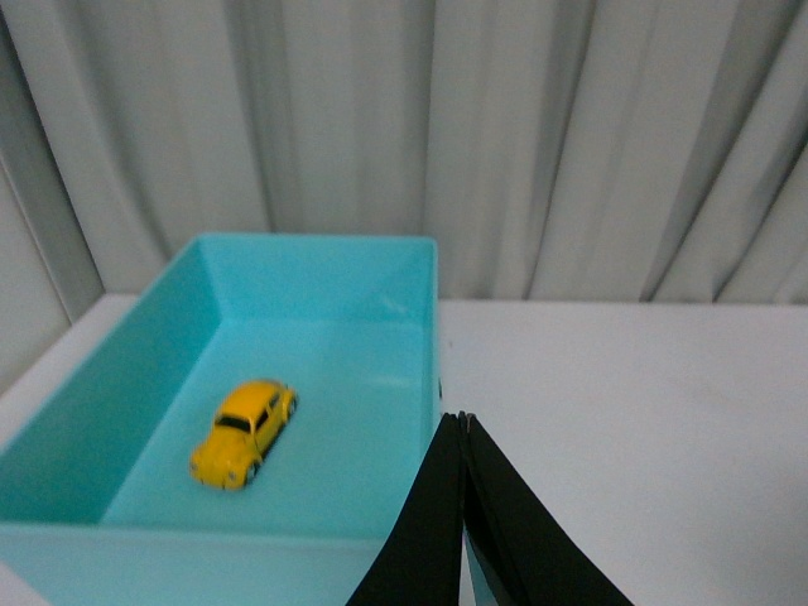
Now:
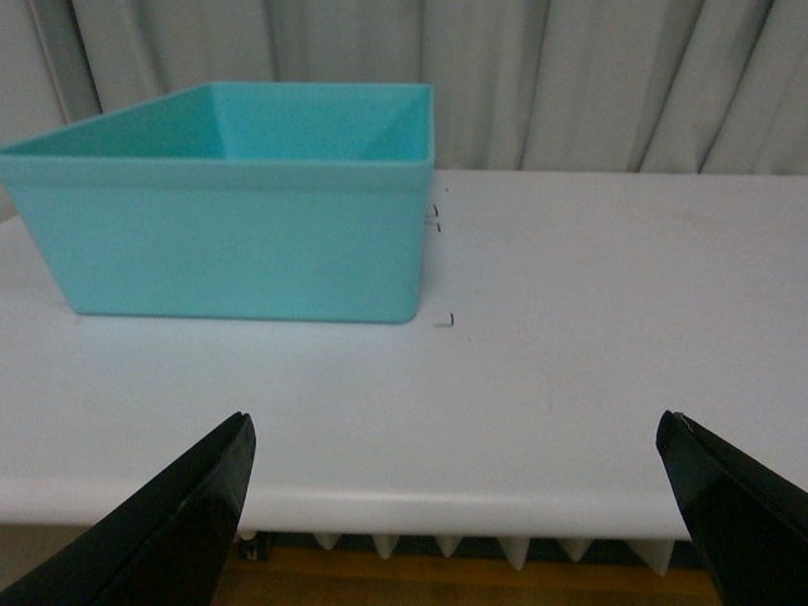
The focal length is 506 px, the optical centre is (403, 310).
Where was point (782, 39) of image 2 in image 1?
out of view
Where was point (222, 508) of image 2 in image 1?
on the gripper
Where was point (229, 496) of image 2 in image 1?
on the gripper
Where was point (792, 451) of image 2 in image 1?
out of view
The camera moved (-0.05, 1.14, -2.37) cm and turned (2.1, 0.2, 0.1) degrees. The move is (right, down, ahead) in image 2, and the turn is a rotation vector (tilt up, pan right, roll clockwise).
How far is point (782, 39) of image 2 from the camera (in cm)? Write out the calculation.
In image 1: out of view, so can't triangulate
Depth by eye ≈ 53.9 cm
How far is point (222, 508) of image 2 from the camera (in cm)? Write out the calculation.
In image 1: it moves with the camera, so can't triangulate
Depth by eye ≈ 8.7 cm
